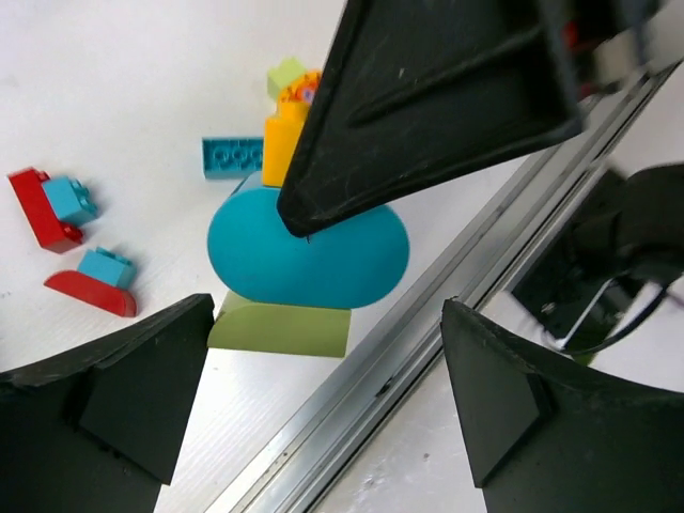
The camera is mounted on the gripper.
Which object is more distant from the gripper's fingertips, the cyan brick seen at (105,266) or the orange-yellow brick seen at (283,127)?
the cyan brick
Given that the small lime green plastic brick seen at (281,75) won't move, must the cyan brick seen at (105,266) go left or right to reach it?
right
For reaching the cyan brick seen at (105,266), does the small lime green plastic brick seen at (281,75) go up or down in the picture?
down
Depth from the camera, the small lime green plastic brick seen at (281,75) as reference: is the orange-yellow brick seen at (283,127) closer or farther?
closer
